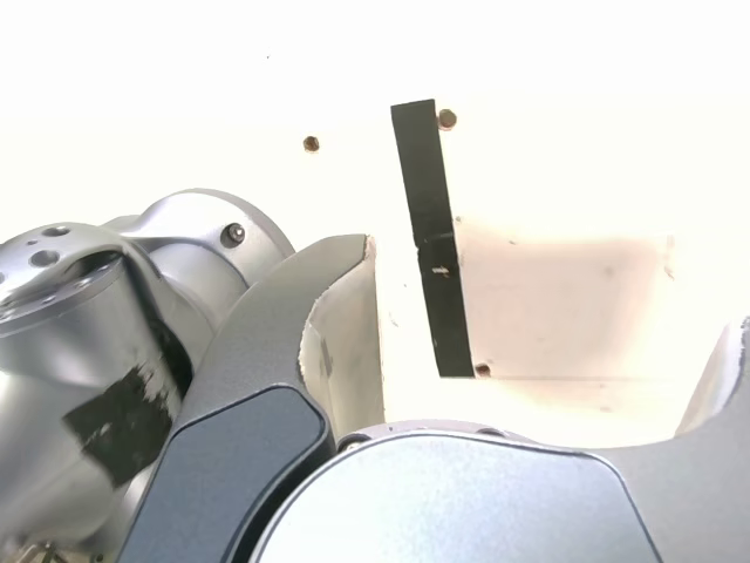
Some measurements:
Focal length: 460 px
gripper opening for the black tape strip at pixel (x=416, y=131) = 2 cm
